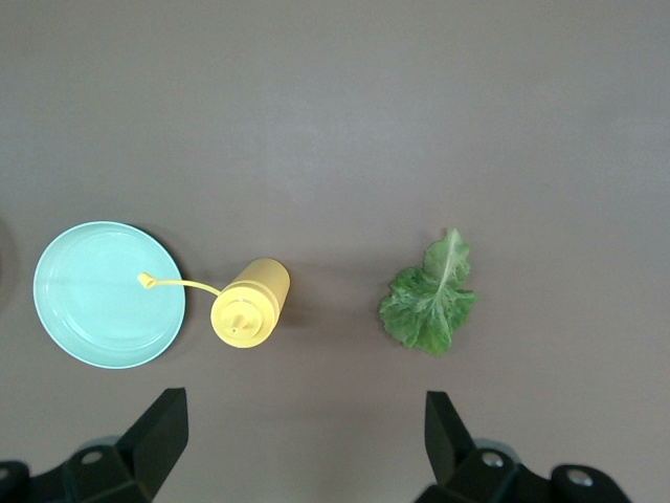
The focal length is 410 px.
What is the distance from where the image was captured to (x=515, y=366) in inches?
22.22

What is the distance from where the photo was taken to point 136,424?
0.401ft

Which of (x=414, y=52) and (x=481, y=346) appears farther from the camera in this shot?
(x=481, y=346)

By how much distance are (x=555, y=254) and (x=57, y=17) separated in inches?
27.80

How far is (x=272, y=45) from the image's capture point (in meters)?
0.50

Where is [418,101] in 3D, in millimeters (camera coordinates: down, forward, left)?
(-193, 512, -102)

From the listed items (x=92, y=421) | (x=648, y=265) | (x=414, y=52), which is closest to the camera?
(x=414, y=52)

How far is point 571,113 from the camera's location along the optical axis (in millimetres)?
514

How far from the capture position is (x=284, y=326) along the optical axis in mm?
556

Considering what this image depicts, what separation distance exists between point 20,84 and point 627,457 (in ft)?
3.19

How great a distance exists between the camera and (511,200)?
1.740 ft

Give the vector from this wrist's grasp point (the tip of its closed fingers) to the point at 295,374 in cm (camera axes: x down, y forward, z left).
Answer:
(11.0, 40.3, 4.8)

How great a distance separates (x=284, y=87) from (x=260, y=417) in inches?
17.75

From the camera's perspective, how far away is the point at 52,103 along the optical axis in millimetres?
514

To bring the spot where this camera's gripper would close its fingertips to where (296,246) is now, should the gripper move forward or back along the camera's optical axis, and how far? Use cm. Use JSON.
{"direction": "forward", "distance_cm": 37.6}

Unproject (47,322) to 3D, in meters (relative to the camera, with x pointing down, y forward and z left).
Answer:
(0.092, 0.533, 0.385)

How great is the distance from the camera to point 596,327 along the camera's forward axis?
556 millimetres

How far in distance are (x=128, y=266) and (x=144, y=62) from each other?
0.26 metres

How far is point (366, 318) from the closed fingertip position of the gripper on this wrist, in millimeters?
395

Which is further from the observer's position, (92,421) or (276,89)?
(92,421)

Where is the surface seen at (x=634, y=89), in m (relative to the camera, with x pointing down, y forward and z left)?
(-0.208, 0.509, -0.377)

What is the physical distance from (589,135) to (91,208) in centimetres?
65.9

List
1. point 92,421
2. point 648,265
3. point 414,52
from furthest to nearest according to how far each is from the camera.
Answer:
1. point 92,421
2. point 648,265
3. point 414,52

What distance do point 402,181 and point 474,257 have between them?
141 millimetres

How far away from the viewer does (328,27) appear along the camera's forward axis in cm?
49.9

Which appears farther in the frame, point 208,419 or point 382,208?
point 208,419

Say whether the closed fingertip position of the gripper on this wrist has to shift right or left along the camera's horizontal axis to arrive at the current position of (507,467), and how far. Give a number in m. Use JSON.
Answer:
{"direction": "right", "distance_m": 0.053}
